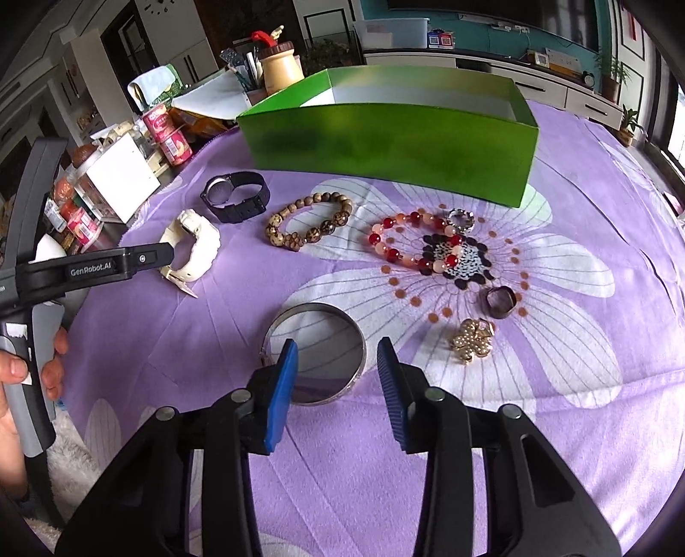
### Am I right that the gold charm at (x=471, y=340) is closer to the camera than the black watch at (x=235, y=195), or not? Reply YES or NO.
YES

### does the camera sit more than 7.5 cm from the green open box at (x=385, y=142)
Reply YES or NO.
YES

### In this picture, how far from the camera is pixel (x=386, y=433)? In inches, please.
Close to 4.3 in.

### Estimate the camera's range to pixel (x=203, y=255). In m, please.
0.188 m from the camera.

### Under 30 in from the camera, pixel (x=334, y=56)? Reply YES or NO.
NO

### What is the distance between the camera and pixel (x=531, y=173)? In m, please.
0.199 m or so.

